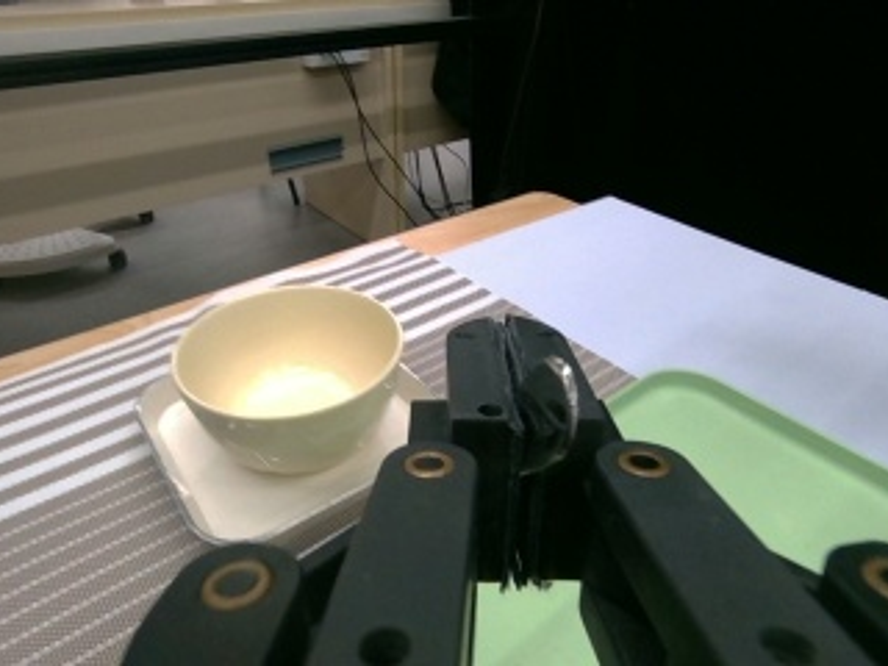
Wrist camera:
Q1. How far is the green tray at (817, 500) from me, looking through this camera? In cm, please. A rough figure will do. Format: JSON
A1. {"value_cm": 32}

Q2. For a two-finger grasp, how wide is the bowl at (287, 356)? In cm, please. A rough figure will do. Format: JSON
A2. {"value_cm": 11}

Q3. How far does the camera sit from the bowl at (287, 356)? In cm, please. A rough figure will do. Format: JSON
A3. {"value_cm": 37}

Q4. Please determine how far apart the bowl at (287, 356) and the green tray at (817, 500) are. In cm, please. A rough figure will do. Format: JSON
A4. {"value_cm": 31}

